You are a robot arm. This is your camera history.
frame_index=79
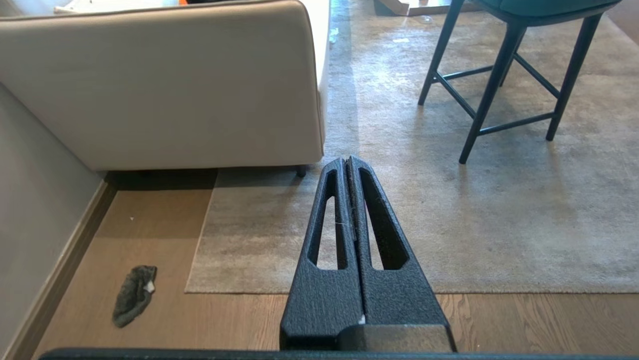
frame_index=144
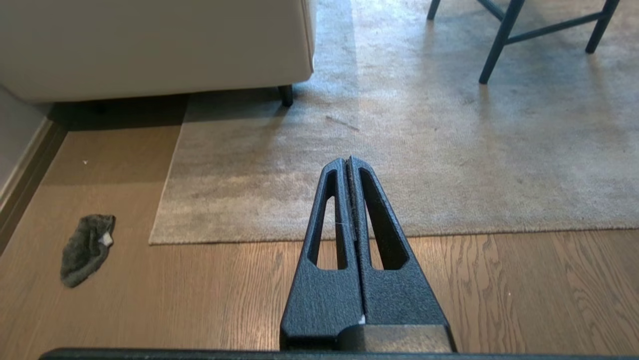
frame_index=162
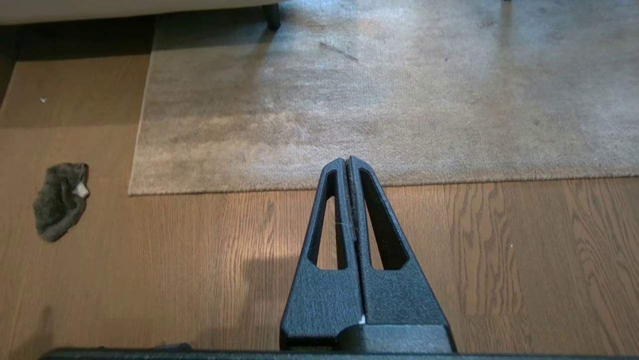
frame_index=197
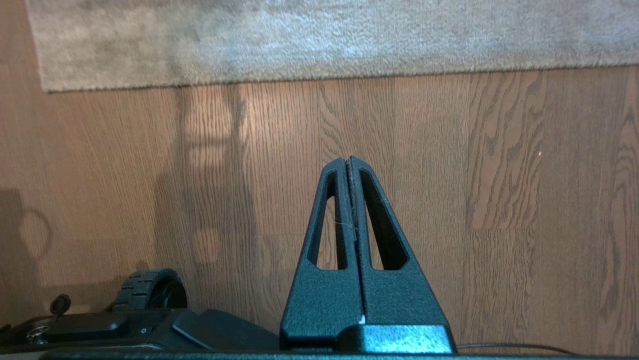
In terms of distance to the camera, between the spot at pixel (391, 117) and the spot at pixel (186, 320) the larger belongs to the spot at pixel (391, 117).
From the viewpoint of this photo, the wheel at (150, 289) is 50 centimetres away.
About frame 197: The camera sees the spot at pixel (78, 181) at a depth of 58 centimetres.
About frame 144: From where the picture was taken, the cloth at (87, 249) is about 81 centimetres away.
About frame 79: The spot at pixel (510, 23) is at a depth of 87 centimetres.
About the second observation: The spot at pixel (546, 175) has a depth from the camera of 82 centimetres.
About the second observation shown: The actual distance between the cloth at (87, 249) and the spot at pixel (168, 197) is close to 23 centimetres.
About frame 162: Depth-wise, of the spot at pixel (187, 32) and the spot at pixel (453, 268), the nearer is the spot at pixel (453, 268).
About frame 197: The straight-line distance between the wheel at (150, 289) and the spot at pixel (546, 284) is 68 centimetres.
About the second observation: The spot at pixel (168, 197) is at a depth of 88 centimetres.
